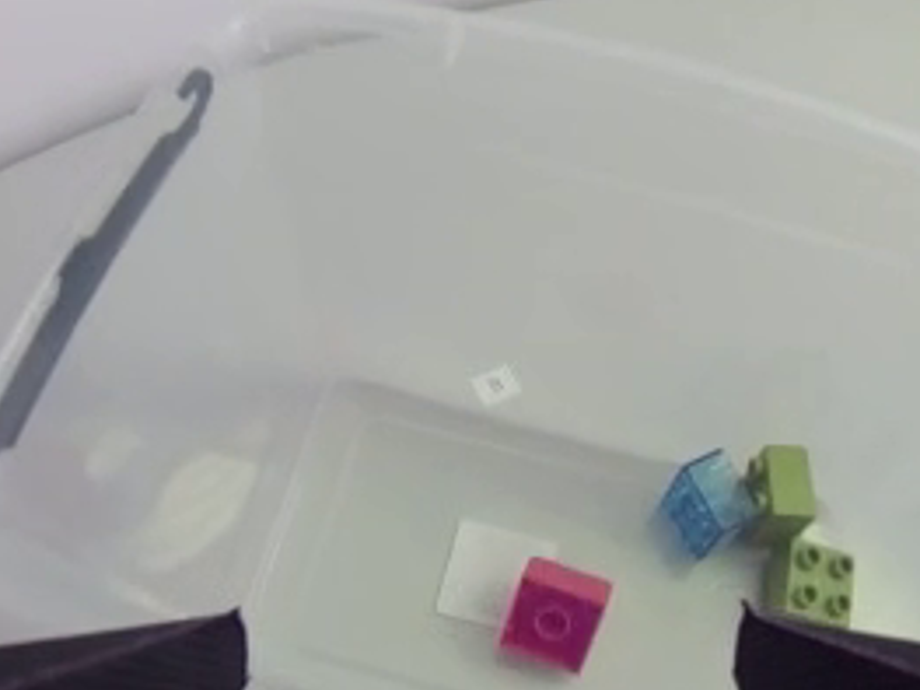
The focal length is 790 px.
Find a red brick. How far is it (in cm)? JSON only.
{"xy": [550, 607], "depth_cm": 27.8}
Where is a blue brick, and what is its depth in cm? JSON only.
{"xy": [708, 506], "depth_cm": 29.4}
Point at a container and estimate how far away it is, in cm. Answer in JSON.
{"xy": [557, 71], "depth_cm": 20.0}
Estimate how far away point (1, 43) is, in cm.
35.2
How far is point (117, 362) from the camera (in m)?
0.192
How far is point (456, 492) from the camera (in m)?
0.326
